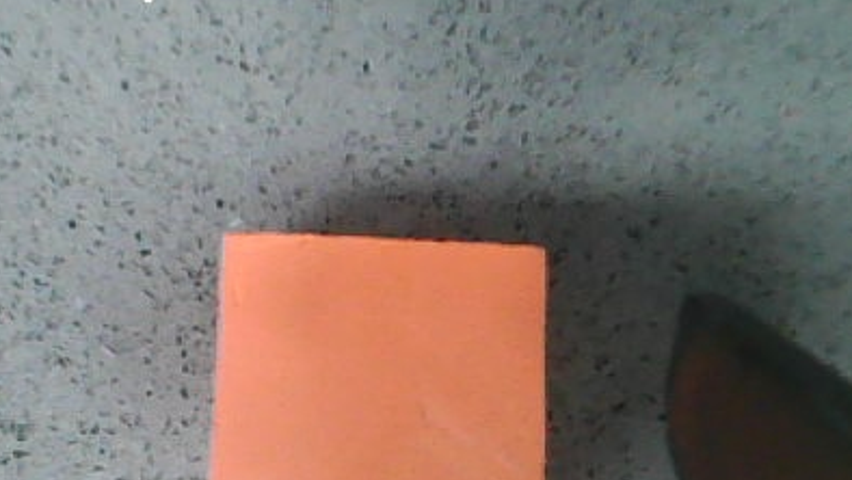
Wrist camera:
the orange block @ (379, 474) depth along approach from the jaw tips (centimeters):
5
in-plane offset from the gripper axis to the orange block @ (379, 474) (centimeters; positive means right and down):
1, 5
